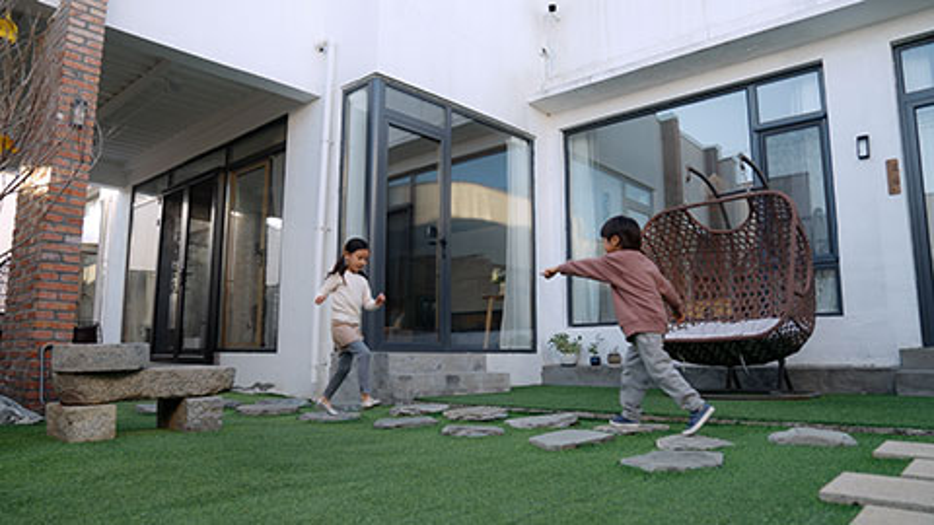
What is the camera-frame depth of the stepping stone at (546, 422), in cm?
344.3
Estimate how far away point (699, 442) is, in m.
2.629
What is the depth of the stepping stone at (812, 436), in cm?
262.5
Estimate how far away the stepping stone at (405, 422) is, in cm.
349.6
